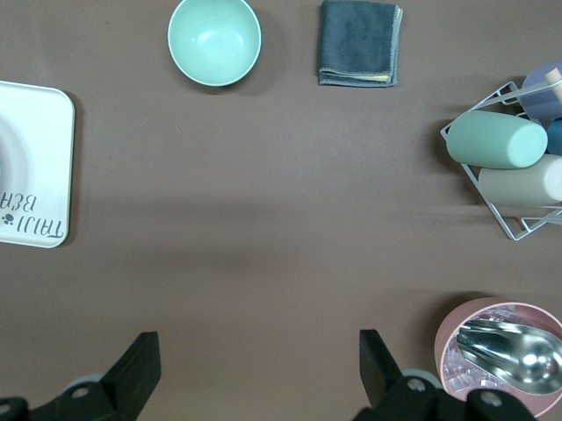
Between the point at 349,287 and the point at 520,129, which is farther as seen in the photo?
the point at 349,287

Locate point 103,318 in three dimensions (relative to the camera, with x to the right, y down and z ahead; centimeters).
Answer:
(-32.1, 19.1, 60.1)

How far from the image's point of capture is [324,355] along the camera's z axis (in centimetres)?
60.2

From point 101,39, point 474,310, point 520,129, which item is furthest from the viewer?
point 101,39

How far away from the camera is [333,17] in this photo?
0.52 meters

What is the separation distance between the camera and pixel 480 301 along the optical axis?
1.769ft

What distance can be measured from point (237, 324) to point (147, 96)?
1.360 ft

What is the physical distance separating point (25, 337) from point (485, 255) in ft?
2.70

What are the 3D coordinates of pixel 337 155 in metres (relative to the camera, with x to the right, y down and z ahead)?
(0.089, -0.092, 0.558)

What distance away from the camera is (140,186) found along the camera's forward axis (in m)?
0.57

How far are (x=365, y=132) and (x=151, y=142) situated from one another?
35.3 cm

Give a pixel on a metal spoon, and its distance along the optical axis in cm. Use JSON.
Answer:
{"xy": [514, 351], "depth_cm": 52.2}

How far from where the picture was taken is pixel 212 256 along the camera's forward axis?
22.96 inches

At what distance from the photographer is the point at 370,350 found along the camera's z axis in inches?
5.09

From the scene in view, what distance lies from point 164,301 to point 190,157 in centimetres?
25.6

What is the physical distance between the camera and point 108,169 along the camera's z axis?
56.8 centimetres

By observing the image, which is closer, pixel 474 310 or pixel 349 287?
pixel 474 310

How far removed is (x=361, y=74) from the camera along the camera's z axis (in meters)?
0.53
